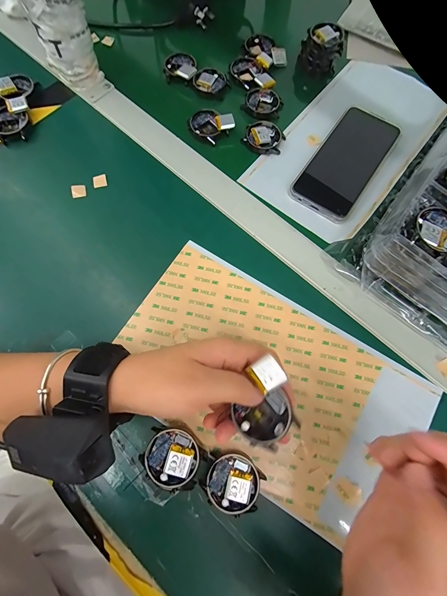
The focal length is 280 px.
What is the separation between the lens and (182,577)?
0.228 meters

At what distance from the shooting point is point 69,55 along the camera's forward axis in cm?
32.7

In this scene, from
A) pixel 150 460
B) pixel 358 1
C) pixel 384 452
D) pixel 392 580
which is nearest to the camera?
pixel 392 580

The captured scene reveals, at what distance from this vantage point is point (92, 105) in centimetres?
37.0

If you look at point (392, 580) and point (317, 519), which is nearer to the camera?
point (392, 580)

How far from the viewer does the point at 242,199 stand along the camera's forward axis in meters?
0.340

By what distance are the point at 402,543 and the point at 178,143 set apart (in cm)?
41.4

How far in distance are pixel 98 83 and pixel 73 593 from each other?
585 millimetres

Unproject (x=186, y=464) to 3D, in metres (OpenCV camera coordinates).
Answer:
(-0.031, 0.141, 0.236)

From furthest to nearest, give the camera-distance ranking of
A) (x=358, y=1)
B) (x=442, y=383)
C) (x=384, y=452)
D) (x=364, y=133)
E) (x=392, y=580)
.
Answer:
(x=358, y=1)
(x=364, y=133)
(x=442, y=383)
(x=384, y=452)
(x=392, y=580)

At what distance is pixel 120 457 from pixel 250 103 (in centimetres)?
44.0

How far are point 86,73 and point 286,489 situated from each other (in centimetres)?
52.1

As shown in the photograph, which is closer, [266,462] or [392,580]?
[392,580]

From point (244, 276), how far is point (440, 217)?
0.189 metres

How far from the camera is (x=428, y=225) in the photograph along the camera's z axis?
0.251 meters

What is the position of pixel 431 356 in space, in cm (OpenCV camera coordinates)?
(21.0, 5.9, 28.2)

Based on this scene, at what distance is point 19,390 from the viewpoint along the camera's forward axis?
0.205m

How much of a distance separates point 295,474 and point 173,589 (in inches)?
5.21

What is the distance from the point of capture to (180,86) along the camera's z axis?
0.389m

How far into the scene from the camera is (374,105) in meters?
0.370

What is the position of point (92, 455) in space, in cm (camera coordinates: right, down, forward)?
(-7.4, 8.9, 15.7)

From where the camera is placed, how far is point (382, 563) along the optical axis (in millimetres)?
158

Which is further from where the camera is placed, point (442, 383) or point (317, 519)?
point (442, 383)
